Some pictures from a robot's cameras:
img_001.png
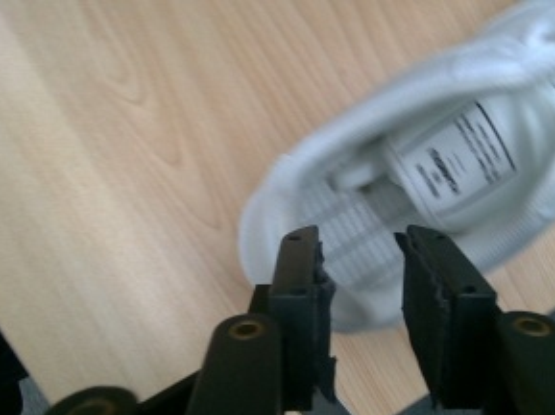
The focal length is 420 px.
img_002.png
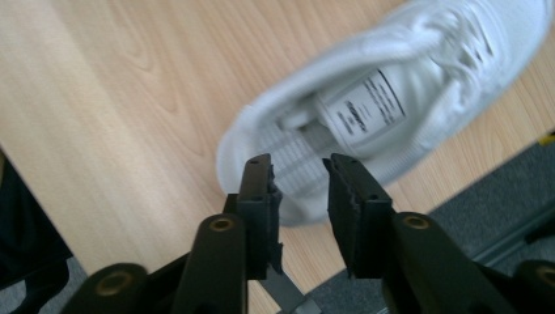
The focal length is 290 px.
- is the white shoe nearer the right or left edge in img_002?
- Right
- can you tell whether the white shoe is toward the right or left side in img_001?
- Right
